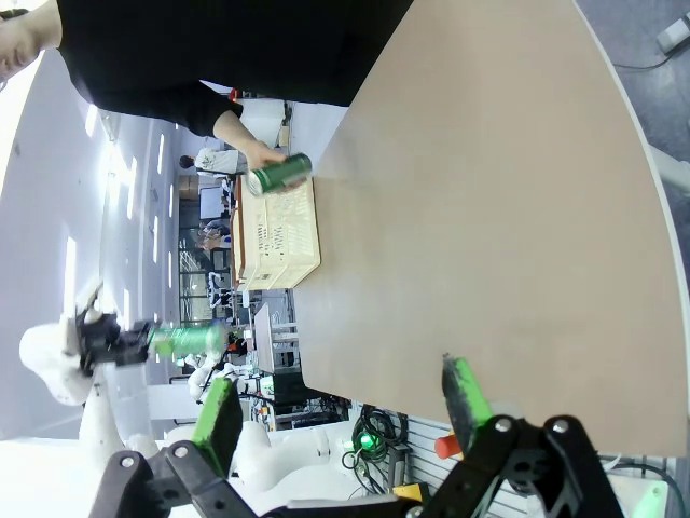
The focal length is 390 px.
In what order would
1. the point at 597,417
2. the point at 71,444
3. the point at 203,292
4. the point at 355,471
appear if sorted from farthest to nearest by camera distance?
the point at 203,292, the point at 71,444, the point at 355,471, the point at 597,417

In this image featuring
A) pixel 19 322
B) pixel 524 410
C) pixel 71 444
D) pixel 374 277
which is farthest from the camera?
pixel 19 322

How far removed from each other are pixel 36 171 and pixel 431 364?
11.528ft

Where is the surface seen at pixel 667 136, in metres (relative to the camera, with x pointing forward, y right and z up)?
(0.944, 1.064, 0.440)

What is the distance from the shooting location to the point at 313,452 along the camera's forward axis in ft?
3.247

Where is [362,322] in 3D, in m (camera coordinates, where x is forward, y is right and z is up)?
(0.739, 0.025, -0.102)

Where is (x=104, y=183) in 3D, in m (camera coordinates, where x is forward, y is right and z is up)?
(4.112, -3.033, 1.043)

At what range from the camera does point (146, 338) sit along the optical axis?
1.976 feet

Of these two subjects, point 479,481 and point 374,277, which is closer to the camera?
point 479,481

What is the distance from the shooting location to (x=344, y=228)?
0.821m

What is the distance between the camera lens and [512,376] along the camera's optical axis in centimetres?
37.5

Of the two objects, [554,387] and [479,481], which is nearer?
[479,481]

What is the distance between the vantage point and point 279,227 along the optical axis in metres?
0.952

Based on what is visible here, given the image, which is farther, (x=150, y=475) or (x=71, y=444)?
(x=71, y=444)

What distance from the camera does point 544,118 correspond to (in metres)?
0.321

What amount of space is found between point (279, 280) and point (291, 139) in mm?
5151

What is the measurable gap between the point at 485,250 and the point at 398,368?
27.4cm

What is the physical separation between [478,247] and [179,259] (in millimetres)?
5124

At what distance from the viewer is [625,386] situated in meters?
0.248

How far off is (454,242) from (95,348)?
0.612 m

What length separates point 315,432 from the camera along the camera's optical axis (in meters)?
1.034

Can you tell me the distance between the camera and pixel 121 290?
440.6cm

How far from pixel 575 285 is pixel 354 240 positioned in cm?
51.5
